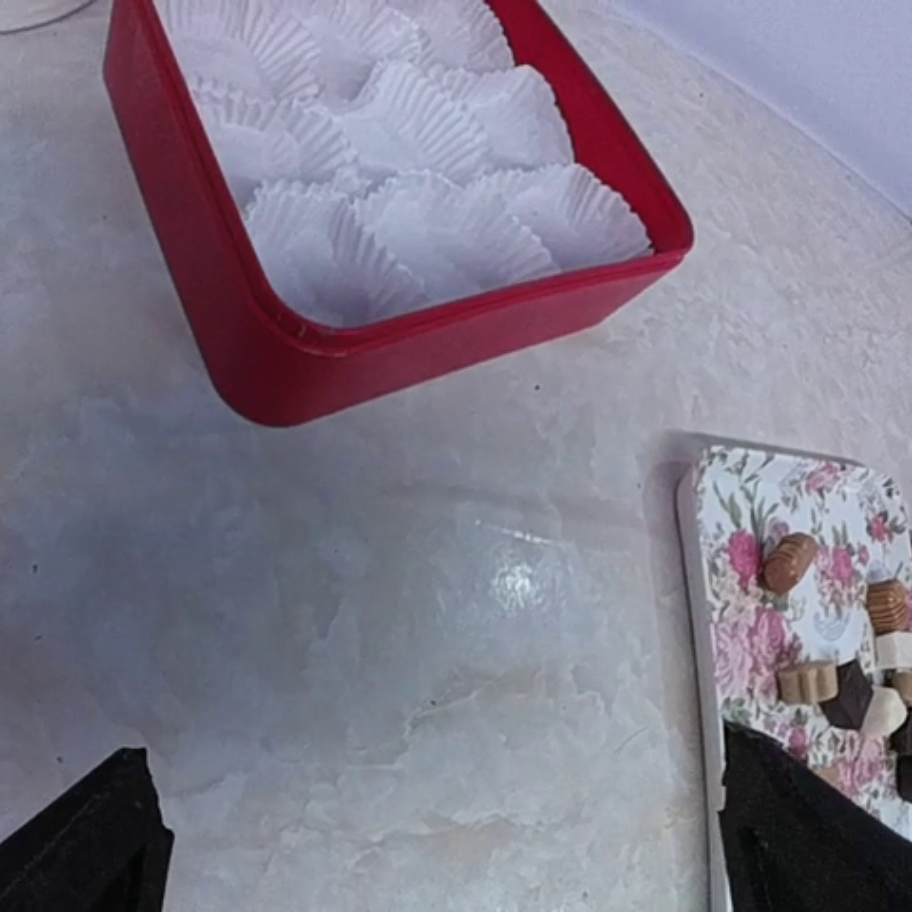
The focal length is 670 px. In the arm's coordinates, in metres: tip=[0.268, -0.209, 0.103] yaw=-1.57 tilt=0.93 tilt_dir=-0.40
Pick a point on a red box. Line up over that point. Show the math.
Red box: pixel (285, 369)
Spot straight below the gripper: (283, 750)
Error right in the image: about -0.014 m
Error up in the image: about 0.096 m
Image right, in the arm's axes = (cos(yaw), sin(yaw)) = (cos(-1.57), sin(-1.57)) = (0.001, -1.000)
Image up, in the arm's axes = (-sin(yaw), cos(yaw)) = (1.000, 0.001)
Move = error right * image right + error up * image up = -0.014 * (0.001, -1.000) + 0.096 * (1.000, 0.001) = (0.096, 0.014) m
Goal = tip + move = (0.268, -0.209) + (0.096, 0.014) = (0.364, -0.195) m
Distance to move = sqrt(0.096^2 + 0.014^2) = 0.097 m
Lined up before the move (within 0.02 m)? 0.097 >= 0.02, so no
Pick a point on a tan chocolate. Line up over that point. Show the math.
Tan chocolate: pixel (797, 550)
Spot straight below the gripper: (283, 750)
Error right in the image: about 0.219 m
Error up in the image: about 0.069 m
Image right, in the arm's axes = (cos(yaw), sin(yaw)) = (cos(-1.57), sin(-1.57)) = (0.001, -1.000)
Image up, in the arm's axes = (-sin(yaw), cos(yaw)) = (1.000, 0.001)
Move = error right * image right + error up * image up = 0.219 * (0.001, -1.000) + 0.069 * (1.000, 0.001) = (0.069, -0.219) m
Goal = tip + move = (0.268, -0.209) + (0.069, -0.219) = (0.337, -0.428) m
Distance to move = sqrt(0.069^2 + (-0.219)^2) = 0.230 m
Lined up before the move (within 0.02 m)? 0.230 >= 0.02, so no
